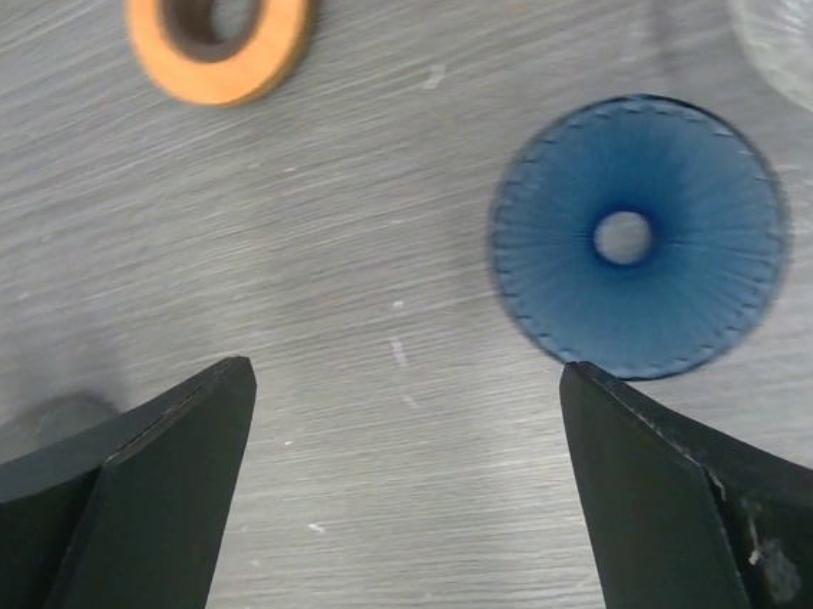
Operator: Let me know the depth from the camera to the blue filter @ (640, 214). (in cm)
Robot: 27.6 cm
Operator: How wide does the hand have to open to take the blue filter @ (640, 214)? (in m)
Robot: 0.094 m
